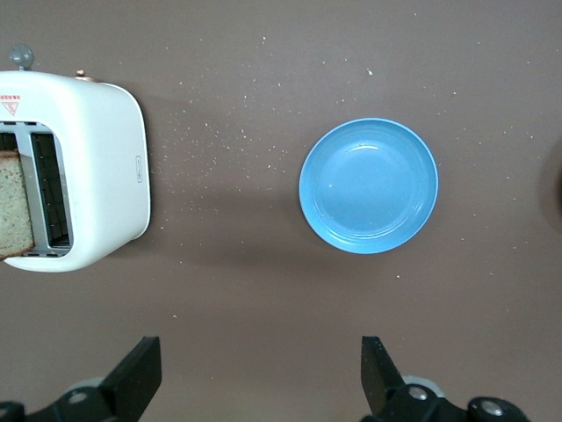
The spot at <403, 38> has a depth from the camera of 462 mm.
Between the spot at <271, 309> and the spot at <13, 129>, the one lying at greater depth is the spot at <271, 309>.
From the lens, the spot at <15, 272> is about 578 mm away.
The range from the camera to the spot at <350, 79> is 478 mm.
The estimated depth of the spot at <141, 287> from the camera is 573 mm.
